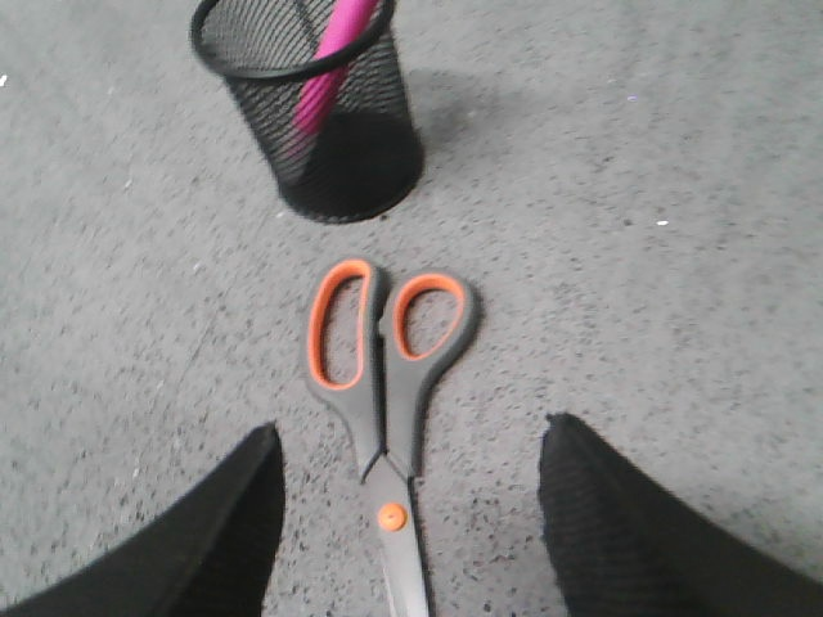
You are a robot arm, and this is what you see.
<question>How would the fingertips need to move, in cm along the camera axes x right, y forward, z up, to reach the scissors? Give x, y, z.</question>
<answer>(-1.5, 13.9, -1.3)</answer>
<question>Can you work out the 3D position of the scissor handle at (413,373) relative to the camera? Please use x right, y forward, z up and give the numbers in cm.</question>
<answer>(-0.1, 25.8, -3.2)</answer>
